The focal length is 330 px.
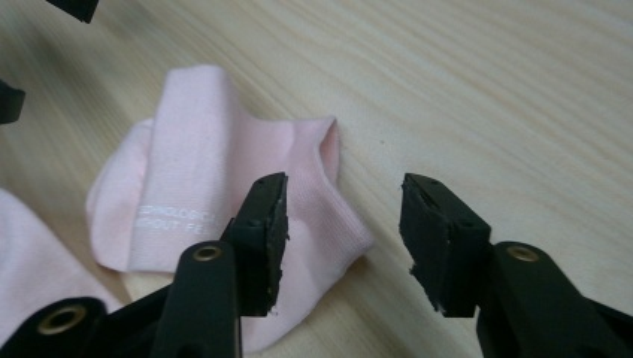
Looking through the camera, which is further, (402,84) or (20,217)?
(402,84)

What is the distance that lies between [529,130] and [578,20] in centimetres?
6.9

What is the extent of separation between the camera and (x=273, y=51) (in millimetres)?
171

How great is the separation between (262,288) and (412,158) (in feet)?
0.306

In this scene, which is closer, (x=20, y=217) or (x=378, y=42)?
(x=20, y=217)

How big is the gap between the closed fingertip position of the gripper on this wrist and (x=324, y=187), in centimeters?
1.5

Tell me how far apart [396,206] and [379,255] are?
0.070 feet

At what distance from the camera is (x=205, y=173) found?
0.351ft

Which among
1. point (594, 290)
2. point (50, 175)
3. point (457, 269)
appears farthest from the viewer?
point (50, 175)

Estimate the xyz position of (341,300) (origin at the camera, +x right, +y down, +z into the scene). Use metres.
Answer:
(0.010, 0.046, 0.123)

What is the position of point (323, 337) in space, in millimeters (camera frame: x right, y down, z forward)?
(3, 58, 119)

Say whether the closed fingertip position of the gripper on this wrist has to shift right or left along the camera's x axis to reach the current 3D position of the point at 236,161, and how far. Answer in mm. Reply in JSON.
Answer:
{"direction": "left", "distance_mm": 35}

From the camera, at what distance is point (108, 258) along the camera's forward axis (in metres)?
0.134

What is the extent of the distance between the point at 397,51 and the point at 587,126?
0.291 ft

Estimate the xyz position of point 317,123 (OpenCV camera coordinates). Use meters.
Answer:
(0.001, -0.025, 0.144)

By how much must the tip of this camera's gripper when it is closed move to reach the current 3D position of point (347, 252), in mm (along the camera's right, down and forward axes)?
(3, 20, 12)

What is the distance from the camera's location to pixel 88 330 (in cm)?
5.2

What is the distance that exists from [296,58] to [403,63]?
0.054 meters

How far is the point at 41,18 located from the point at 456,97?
0.828 ft

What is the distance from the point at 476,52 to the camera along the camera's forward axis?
156 mm

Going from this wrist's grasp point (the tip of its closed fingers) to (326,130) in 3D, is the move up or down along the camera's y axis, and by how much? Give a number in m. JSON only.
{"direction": "up", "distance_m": 0.030}

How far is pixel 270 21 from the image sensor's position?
0.179 meters

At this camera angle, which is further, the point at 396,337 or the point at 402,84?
the point at 402,84

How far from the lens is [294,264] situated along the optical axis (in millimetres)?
128

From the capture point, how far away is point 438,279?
7.6cm

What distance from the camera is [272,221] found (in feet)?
0.245

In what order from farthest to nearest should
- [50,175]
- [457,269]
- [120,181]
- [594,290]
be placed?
[50,175], [120,181], [594,290], [457,269]
